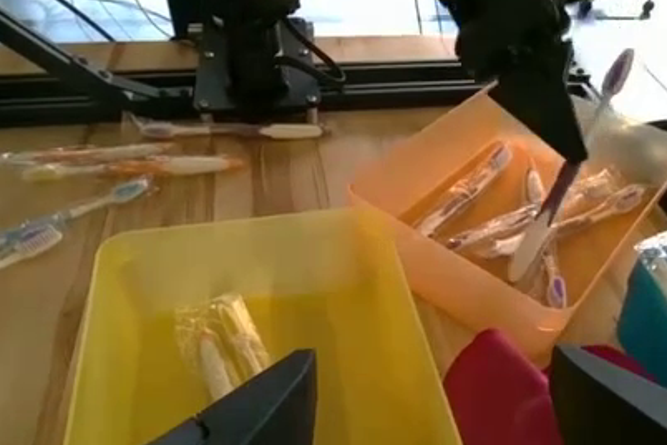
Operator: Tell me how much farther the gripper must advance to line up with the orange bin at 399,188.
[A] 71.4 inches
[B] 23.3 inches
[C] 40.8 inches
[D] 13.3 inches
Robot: D
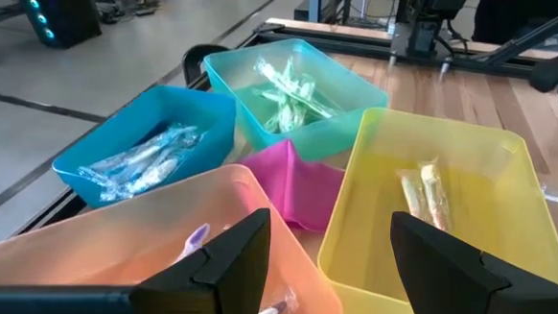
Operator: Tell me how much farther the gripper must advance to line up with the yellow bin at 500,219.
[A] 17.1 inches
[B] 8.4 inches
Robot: B
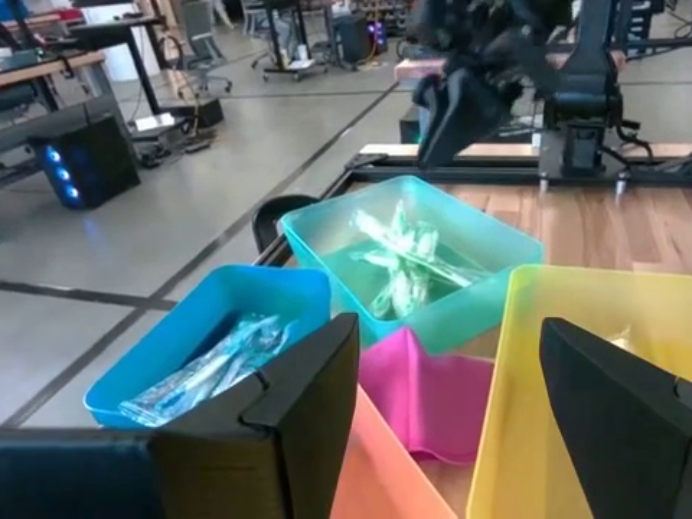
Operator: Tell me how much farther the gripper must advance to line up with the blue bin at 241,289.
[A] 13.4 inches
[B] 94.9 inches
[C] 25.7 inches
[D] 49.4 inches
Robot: A
